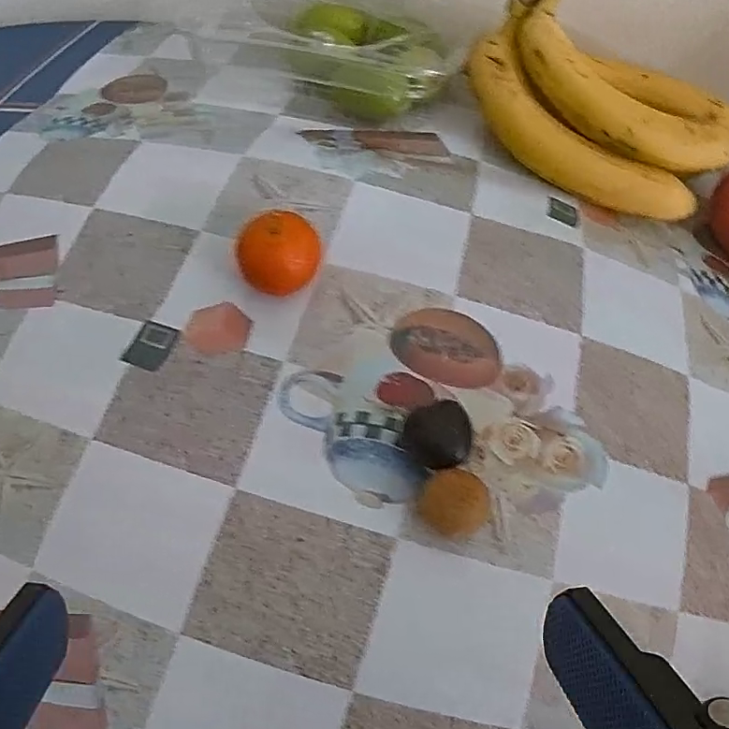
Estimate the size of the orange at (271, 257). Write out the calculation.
Actual span ~ 3.9 cm
Edges: (248, 282), (308, 221)
Span in the image = sqrt((308 - 248)**2 + (282 - 221)**2) = 86 px
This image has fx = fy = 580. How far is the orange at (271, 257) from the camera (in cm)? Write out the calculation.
Depth = focal length * actual span / span in the image = 580 * 3.9 / 86 = 26.3 cm
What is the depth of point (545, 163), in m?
0.298
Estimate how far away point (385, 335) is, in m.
0.259
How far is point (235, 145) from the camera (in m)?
0.315
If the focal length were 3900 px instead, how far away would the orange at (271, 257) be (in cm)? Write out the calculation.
Depth = focal length * actual span / span in the image = 3900 * 3.9 / 86 = 176.9 cm
